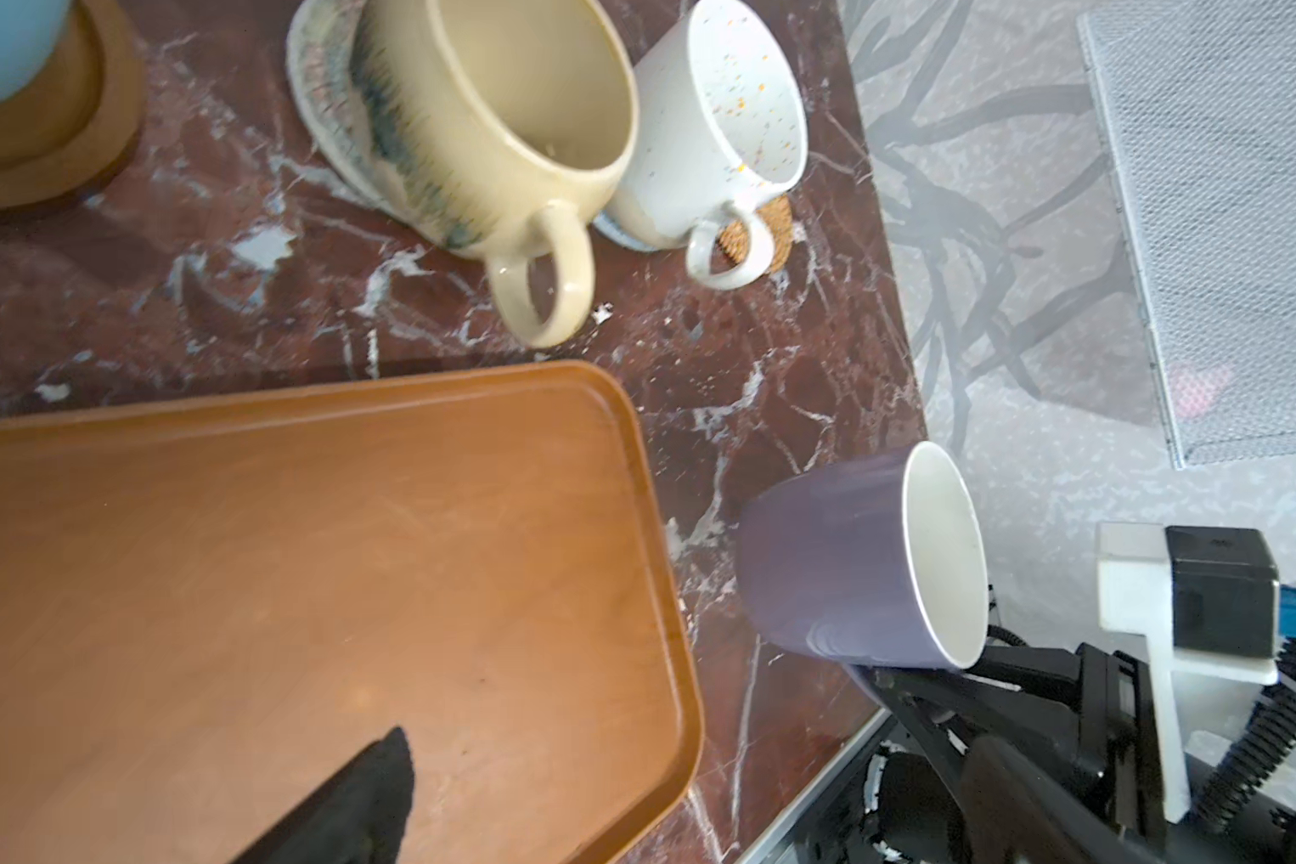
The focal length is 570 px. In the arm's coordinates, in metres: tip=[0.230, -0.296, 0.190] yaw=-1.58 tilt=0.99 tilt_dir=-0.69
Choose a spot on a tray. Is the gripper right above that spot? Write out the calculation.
Tray: pixel (181, 594)
Spot straight below the gripper: (353, 678)
Gap right in the image ≈ -0.054 m
Gap up in the image ≈ 0.030 m
Image right, in the arm's axes = (cos(yaw), sin(yaw)) = (cos(-1.58), sin(-1.58)) = (-0.009, -1.000)
Image up, in the arm's axes = (-sin(yaw), cos(yaw)) = (1.000, -0.009)
Move = gap right * image right + gap up * image up = -0.054 * (-0.009, -1.000) + 0.030 * (1.000, -0.009) = (0.030, 0.054) m
New position = tip + move = (0.230, -0.296) + (0.030, 0.054) = (0.260, -0.242) m
Distance to move = sqrt(0.030^2 + 0.054^2) = 0.062 m
Lined up (within 0.02 m)? 0.062 >= 0.02, so no
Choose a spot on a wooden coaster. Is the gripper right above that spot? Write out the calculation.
Wooden coaster: pixel (51, 141)
Spot straight below the gripper: (353, 678)
Gap right in the image ≈ -0.105 m
Gap up in the image ≈ 0.155 m
Image right, in the arm's axes = (cos(yaw), sin(yaw)) = (cos(-1.58), sin(-1.58)) = (-0.009, -1.000)
Image up, in the arm's axes = (-sin(yaw), cos(yaw)) = (1.000, -0.009)
Move = gap right * image right + gap up * image up = -0.105 * (-0.009, -1.000) + 0.155 * (1.000, -0.009) = (0.156, 0.104) m
New position = tip + move = (0.230, -0.296) + (0.156, 0.104) = (0.386, -0.192) m
Distance to move = sqrt(0.156^2 + 0.104^2) = 0.187 m
Lined up (within 0.02 m)? 0.187 >= 0.02, so no
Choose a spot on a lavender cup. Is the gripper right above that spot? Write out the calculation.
Lavender cup: pixel (860, 541)
Spot straight below the gripper: (353, 678)
Gap right in the image ≈ 0.138 m
Gap up in the image ≈ 0.047 m
Image right, in the arm's axes = (cos(yaw), sin(yaw)) = (cos(-1.58), sin(-1.58)) = (-0.009, -1.000)
Image up, in the arm's axes = (-sin(yaw), cos(yaw)) = (1.000, -0.009)
Move = gap right * image right + gap up * image up = 0.138 * (-0.009, -1.000) + 0.047 * (1.000, -0.009) = (0.046, -0.138) m
New position = tip + move = (0.230, -0.296) + (0.046, -0.138) = (0.276, -0.434) m
Distance to move = sqrt(0.046^2 + (-0.138)^2) = 0.145 m
Lined up (within 0.02 m)? 0.145 >= 0.02, so no
